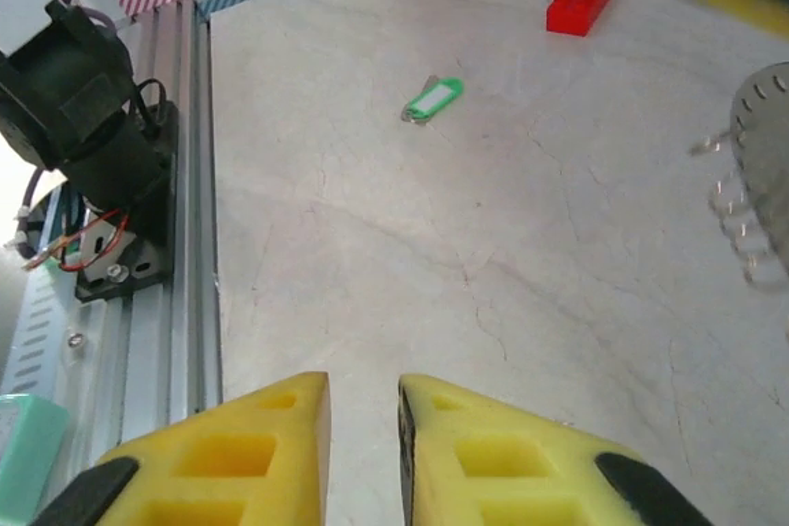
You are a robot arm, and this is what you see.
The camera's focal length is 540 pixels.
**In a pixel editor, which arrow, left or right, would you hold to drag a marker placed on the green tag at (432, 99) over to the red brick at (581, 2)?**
Right

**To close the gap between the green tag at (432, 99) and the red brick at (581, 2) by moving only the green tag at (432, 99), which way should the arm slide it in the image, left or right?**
Right

